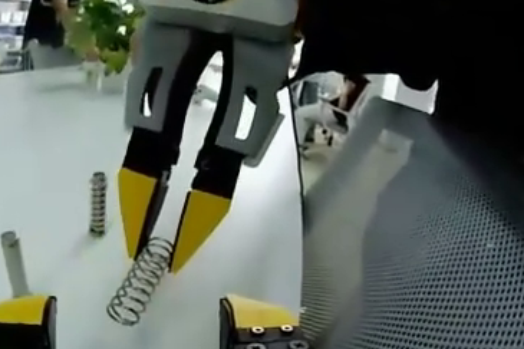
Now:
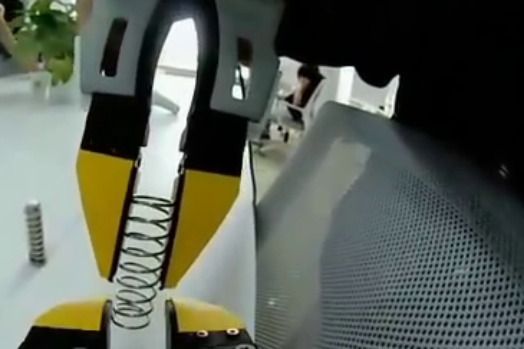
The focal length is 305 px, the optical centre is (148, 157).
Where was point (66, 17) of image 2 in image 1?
[120, 10]
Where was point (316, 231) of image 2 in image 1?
[360, 221]
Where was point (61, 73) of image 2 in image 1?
[114, 65]
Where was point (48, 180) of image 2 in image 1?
[103, 162]
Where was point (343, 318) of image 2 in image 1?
[384, 299]
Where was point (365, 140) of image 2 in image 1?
[408, 135]
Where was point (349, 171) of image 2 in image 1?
[393, 165]
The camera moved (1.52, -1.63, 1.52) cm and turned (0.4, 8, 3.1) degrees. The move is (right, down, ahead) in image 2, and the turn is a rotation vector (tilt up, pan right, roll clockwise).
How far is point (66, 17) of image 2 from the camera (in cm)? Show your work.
Same point in image 1: (120, 10)
Lens distortion: too large to triangulate
Depth ≈ 77.2 cm
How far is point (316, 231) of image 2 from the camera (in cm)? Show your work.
Same point in image 1: (360, 221)
Lens distortion: too large to triangulate
Depth ≈ 24.6 cm
